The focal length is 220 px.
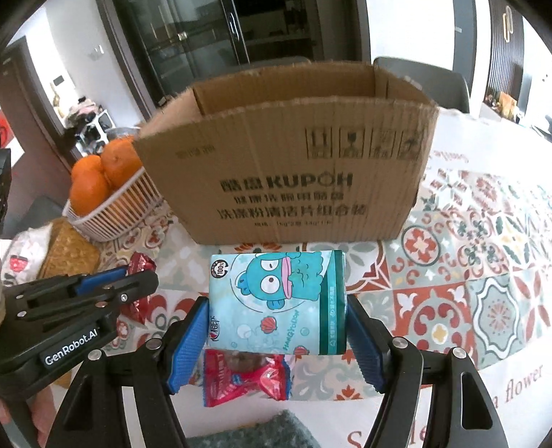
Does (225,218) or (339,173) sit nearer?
(339,173)

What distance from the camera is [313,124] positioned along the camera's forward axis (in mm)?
124

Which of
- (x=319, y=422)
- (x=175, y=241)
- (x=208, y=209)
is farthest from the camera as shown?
(x=175, y=241)

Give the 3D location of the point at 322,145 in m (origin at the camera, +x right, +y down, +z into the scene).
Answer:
(0.030, -0.051, 0.135)

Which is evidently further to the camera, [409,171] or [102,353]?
[409,171]

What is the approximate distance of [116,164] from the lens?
0.797 ft

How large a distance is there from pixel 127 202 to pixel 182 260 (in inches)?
5.18

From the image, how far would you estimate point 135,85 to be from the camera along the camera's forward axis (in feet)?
3.58

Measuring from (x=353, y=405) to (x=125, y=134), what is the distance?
5.910 ft

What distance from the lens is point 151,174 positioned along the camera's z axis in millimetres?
165

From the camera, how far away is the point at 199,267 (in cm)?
23.9

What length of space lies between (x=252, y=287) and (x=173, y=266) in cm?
18.3

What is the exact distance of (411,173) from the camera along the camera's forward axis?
0.14 metres

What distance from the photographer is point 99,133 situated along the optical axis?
1.15m

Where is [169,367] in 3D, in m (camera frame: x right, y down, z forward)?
(-0.038, 0.049, 0.059)

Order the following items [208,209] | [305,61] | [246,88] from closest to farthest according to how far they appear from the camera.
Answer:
[208,209], [246,88], [305,61]

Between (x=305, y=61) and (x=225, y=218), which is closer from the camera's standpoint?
(x=225, y=218)

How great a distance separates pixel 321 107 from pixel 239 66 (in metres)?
0.53

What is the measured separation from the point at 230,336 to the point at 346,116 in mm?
136

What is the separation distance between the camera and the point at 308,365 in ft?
0.52

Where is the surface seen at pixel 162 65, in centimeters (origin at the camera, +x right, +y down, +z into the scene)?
(-76.6, -111.2, 108.6)

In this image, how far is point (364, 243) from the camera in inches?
8.71

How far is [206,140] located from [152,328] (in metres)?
0.20
